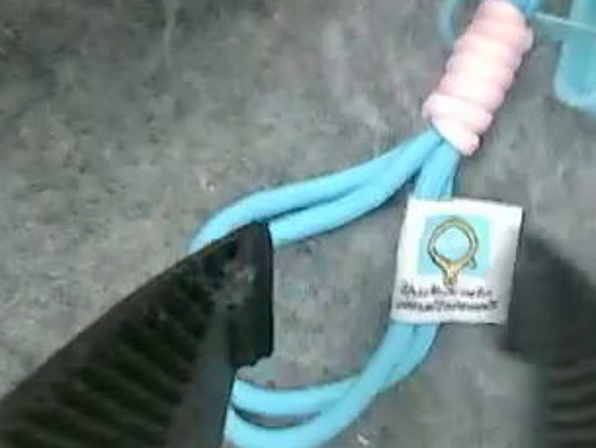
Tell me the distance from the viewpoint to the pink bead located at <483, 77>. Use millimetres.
207 mm.

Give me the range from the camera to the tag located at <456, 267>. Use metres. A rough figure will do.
0.21 m.

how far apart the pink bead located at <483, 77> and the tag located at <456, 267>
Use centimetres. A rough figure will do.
5 cm.

